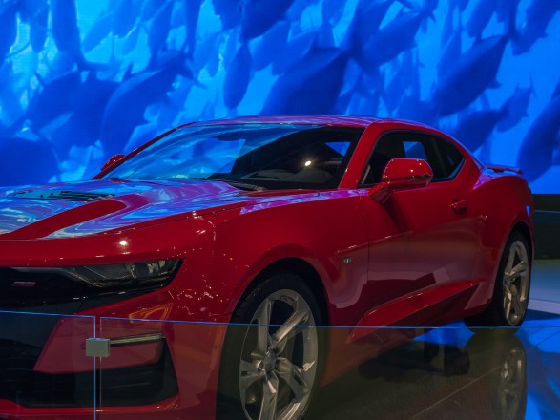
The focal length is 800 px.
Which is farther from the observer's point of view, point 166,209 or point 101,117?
point 101,117

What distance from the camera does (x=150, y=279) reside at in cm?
248

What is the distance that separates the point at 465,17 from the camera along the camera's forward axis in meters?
9.50

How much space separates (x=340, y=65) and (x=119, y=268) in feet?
23.8

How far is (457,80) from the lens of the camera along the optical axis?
9.50 m

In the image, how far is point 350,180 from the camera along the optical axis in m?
3.57

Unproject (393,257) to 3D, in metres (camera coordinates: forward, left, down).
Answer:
(3.57, -0.51, 0.21)

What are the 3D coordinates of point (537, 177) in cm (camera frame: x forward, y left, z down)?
(963, -307, -39)

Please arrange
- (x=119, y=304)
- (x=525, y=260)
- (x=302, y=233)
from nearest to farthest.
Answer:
(x=119, y=304), (x=302, y=233), (x=525, y=260)

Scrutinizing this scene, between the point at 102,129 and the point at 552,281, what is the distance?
4.89 m

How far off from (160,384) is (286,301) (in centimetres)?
66

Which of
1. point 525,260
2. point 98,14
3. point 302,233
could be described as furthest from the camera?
point 98,14

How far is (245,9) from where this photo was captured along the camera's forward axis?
9144 millimetres

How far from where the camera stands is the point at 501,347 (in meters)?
2.60

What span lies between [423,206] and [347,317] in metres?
0.91

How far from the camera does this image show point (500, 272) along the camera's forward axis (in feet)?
15.8

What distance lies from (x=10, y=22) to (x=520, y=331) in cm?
716

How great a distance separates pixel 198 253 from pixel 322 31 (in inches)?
282

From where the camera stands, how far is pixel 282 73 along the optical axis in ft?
30.4

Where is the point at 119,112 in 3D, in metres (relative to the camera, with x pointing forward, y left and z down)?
(8.80, 1.78, -1.08)

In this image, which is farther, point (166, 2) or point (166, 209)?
point (166, 2)

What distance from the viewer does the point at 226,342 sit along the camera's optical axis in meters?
2.41

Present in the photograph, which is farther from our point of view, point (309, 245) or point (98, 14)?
point (98, 14)
